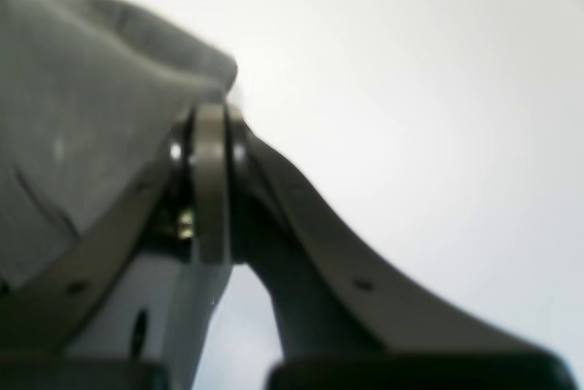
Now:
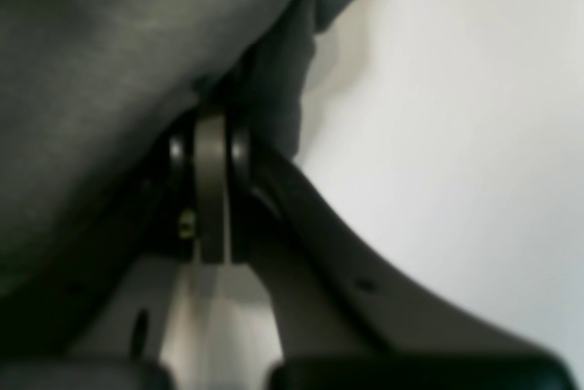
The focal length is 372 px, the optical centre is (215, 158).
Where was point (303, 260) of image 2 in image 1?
on the gripper
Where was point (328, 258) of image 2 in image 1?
on the gripper
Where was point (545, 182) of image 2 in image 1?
out of view
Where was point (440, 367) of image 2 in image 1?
on the gripper
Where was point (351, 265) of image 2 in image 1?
on the gripper
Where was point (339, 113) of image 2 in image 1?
out of view
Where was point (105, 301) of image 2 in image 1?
on the gripper
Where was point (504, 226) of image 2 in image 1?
out of view
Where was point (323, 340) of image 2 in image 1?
on the gripper
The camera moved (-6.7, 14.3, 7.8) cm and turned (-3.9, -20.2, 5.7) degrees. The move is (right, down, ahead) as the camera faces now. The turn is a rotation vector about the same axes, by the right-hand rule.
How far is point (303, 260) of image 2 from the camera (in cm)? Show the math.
Match in image 1: it moves with the camera, so can't triangulate
Depth by eye ≈ 6.5 cm
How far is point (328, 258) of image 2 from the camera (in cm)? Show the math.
Match in image 1: it moves with the camera, so can't triangulate
Depth by eye ≈ 6.2 cm
